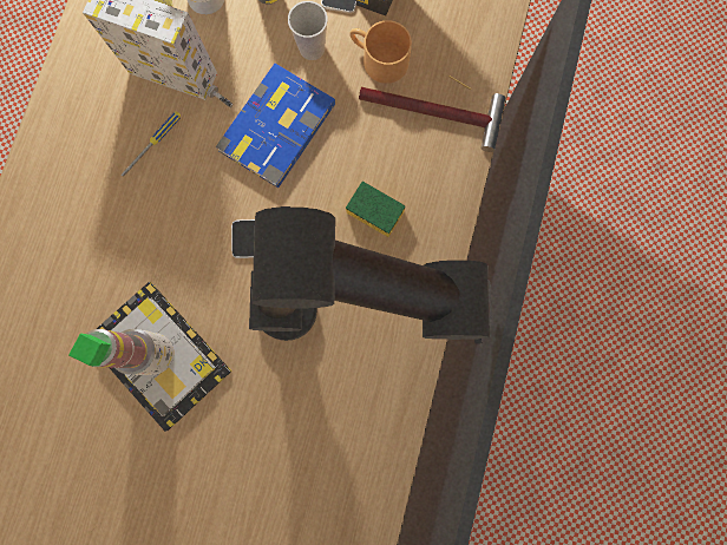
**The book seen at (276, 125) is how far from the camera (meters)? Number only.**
1.18

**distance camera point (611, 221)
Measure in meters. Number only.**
2.07

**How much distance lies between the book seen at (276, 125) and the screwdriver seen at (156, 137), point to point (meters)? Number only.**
0.23

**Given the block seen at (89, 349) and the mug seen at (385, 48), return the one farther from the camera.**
mug

